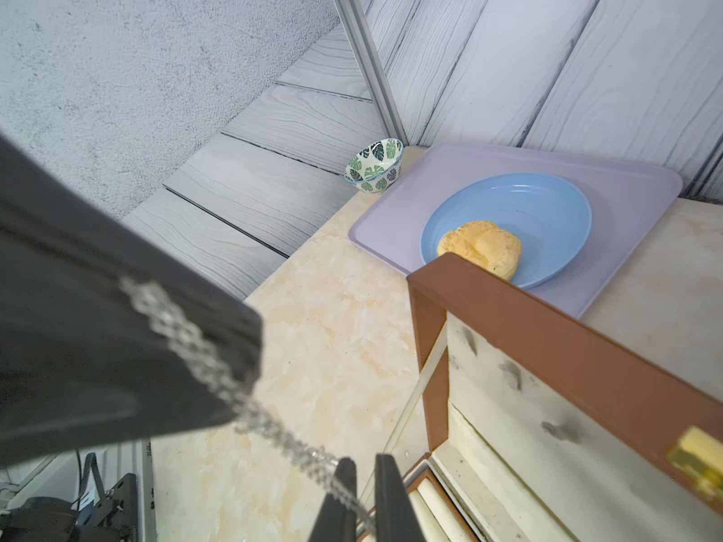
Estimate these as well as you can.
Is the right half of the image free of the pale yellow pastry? no
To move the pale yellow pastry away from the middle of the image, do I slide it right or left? right
